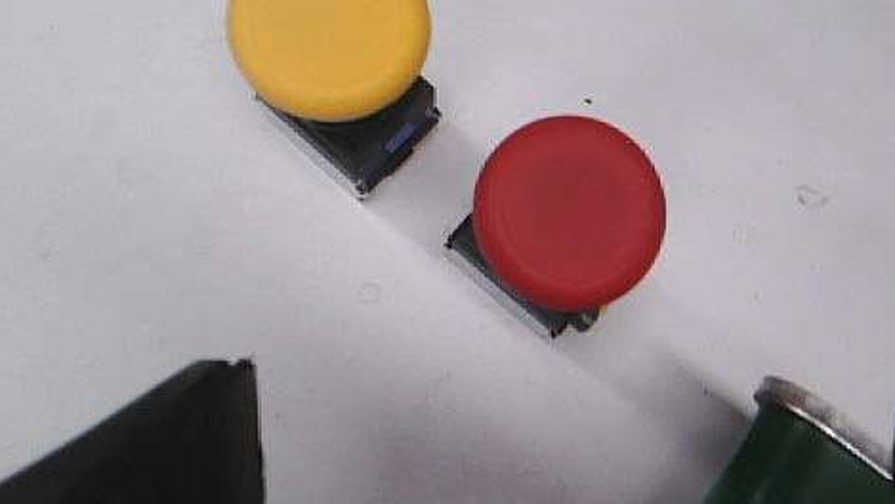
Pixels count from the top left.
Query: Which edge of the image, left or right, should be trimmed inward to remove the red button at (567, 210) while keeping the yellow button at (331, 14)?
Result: right
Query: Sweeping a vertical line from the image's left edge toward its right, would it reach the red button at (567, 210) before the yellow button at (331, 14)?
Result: no
